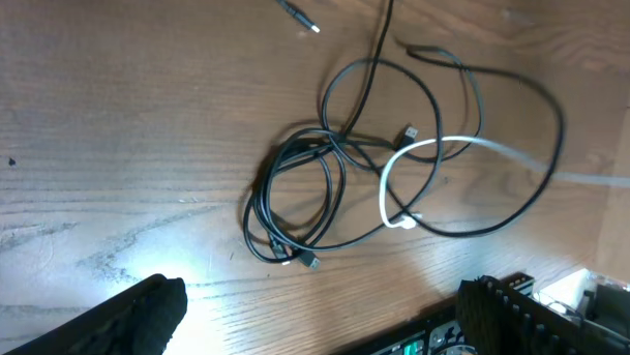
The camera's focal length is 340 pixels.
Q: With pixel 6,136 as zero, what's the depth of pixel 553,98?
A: 34.9 centimeters
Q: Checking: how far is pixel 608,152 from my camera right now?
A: 73.8 centimeters
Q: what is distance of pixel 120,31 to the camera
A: 23.3 centimeters
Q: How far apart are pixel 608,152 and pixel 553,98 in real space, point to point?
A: 32.0 centimeters
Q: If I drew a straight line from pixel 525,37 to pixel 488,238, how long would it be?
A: 31.1 centimeters
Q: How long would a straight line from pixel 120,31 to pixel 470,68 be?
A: 39.4 centimeters
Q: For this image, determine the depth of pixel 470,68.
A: 43.2 centimeters
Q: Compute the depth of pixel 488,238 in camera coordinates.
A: 53.8 centimeters
